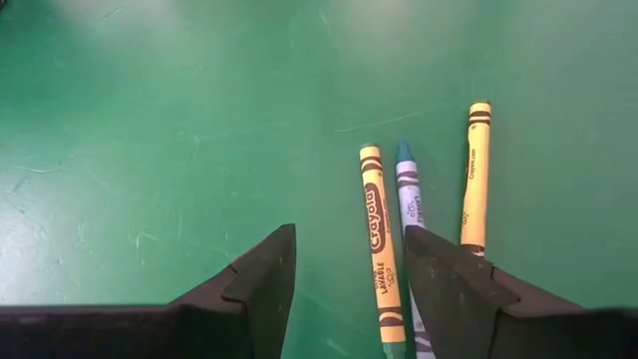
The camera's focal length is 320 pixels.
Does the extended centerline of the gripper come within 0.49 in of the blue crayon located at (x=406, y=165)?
No.
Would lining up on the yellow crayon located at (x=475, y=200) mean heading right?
Yes.
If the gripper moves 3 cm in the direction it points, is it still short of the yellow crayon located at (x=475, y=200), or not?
No.
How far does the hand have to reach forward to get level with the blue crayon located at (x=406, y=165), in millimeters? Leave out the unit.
33
